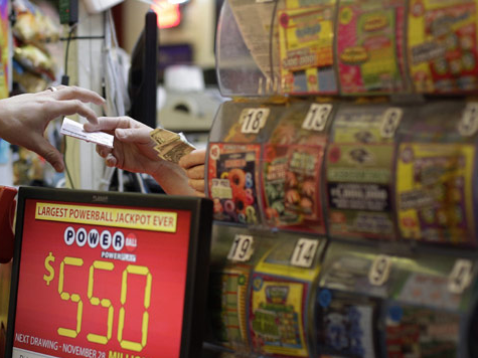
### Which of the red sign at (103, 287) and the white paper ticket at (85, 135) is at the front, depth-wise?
The red sign

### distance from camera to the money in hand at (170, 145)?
~165.1 centimetres

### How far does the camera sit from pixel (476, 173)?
~123.3 centimetres

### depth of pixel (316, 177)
~135.2 centimetres

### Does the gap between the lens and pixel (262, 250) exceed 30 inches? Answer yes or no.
Yes

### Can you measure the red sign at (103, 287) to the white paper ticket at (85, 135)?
~32.9 centimetres

